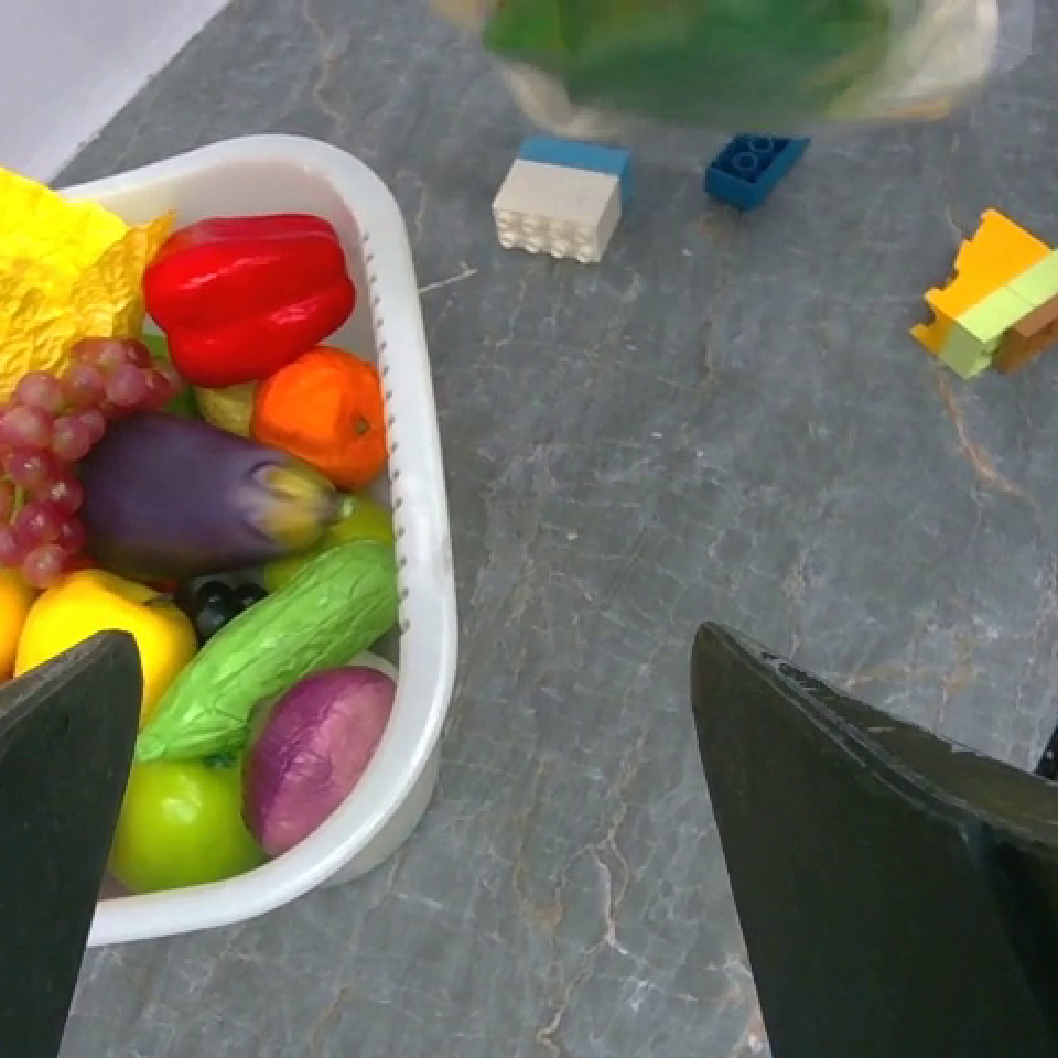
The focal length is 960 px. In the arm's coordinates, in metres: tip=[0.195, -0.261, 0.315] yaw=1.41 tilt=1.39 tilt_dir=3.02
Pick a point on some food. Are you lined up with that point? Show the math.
Food: at (250, 296)
Spot straight below the gripper: (566, 904)
Offset right in the picture ≈ -0.108 m
Offset up in the picture ≈ 0.237 m
Picture right, in the arm's axes = (cos(yaw), sin(yaw)) = (cos(1.41), sin(1.41)) = (0.160, 0.987)
Picture up, in the arm's axes = (-sin(yaw), cos(yaw)) = (-0.987, 0.160)
Move = offset right × picture right + offset up × picture up = -0.108 × (0.160, 0.987) + 0.237 × (-0.987, 0.160) = (-0.251, -0.069) m
Target = tip + move = (0.195, -0.261) + (-0.251, -0.069) = (-0.056, -0.330) m
Length of the move = √((-0.251)² + (-0.069)²) = 0.260 m
Lined up (within 0.02 m)? 0.260 ≥ 0.02, so no
